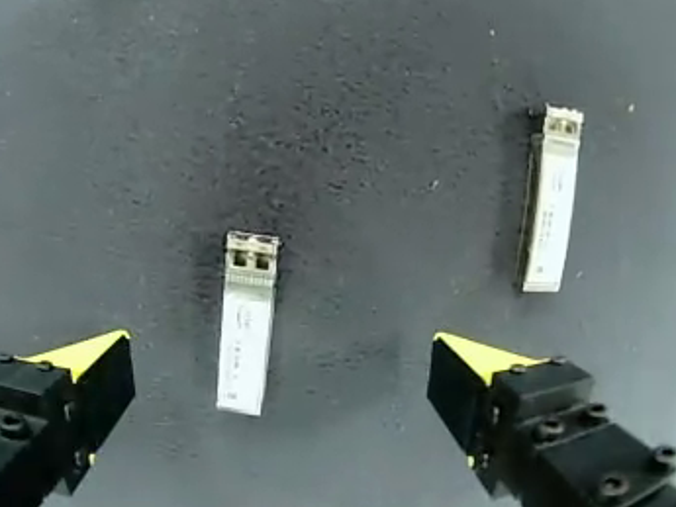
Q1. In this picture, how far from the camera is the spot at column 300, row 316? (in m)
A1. approx. 0.123 m

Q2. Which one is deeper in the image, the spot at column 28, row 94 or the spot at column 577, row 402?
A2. the spot at column 28, row 94

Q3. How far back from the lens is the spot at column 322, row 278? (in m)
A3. approx. 0.122 m

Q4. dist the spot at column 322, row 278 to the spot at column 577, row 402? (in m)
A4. approx. 0.078 m

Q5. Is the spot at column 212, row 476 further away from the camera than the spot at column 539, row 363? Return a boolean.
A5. true

